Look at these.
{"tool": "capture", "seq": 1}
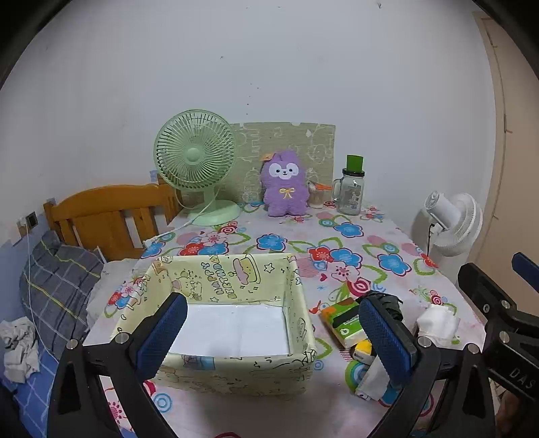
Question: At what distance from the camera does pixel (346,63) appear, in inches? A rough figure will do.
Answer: 20 in

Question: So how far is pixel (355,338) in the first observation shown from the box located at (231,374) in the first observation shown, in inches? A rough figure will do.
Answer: 6 in

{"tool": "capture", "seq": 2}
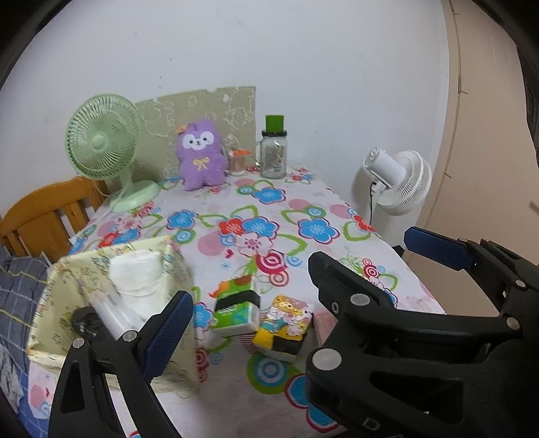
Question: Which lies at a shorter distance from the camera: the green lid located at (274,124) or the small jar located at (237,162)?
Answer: The green lid

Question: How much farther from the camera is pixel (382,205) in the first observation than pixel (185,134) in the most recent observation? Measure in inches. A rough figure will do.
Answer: 10 in

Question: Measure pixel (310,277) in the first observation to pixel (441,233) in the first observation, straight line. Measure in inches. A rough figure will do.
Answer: 28 in

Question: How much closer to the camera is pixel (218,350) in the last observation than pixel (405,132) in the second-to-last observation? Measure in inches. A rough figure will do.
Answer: 16 in

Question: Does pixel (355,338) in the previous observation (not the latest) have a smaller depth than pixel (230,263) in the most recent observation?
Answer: Yes

